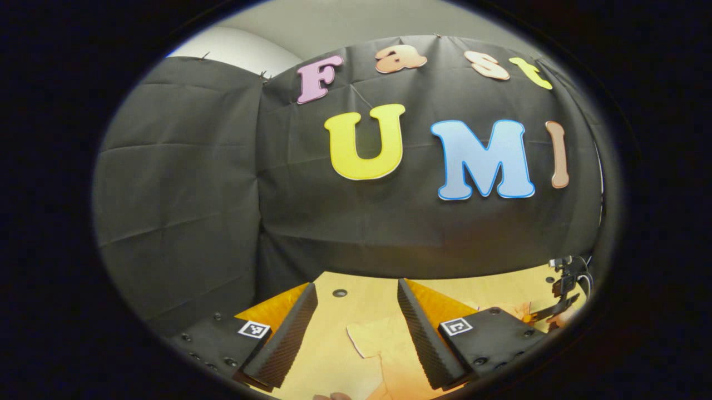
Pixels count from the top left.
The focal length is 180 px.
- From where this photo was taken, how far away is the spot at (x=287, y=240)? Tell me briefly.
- The spot at (x=287, y=240) has a depth from the camera of 87.6 cm.
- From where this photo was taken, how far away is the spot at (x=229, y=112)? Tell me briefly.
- The spot at (x=229, y=112) has a depth from the camera of 86.9 cm.
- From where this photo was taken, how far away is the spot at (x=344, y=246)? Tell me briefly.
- The spot at (x=344, y=246) has a depth from the camera of 76.5 cm.
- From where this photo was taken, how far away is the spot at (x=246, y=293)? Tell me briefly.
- The spot at (x=246, y=293) has a depth from the camera of 74.8 cm.
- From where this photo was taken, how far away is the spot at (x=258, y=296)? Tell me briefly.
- The spot at (x=258, y=296) has a depth from the camera of 82.1 cm.
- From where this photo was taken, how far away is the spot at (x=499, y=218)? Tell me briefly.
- The spot at (x=499, y=218) has a depth from the camera of 54.4 cm.
